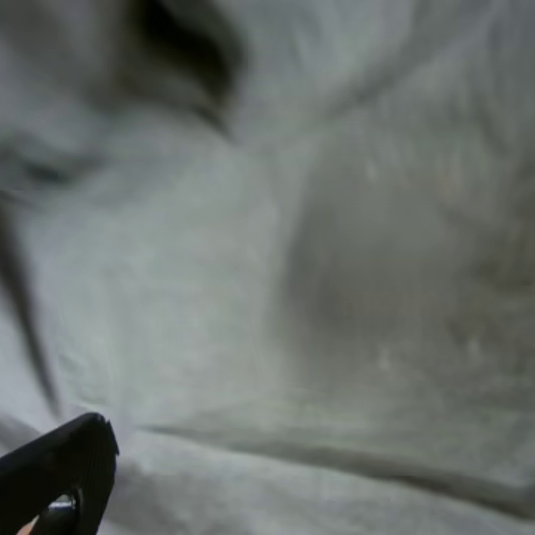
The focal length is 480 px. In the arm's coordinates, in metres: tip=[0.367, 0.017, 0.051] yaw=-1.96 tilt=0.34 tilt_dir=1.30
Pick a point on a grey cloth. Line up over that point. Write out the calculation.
Grey cloth: pixel (467, 254)
Going straight down, the gripper lands at: (406, 298)
Offset right in the picture ≈ 0.016 m
Offset up in the picture ≈ 0.017 m
Picture right, in the arm's axes = (cos(yaw), sin(yaw)) = (cos(-1.96), sin(-1.96)) = (-0.379, -0.925)
Picture up, in the arm's axes = (-sin(yaw), cos(yaw)) = (0.925, -0.379)
Move = offset right × picture right + offset up × picture up = 0.016 × (-0.379, -0.925) + 0.017 × (0.925, -0.379) = (0.010, -0.021) m
Goal = tip + move = (0.367, 0.017) + (0.010, -0.021) = (0.377, -0.004) m
Length of the move = √(0.010² + (-0.021)²) = 0.023 m
Lined up before the move (within 0.02 m)? 0.023 ≥ 0.02, so no
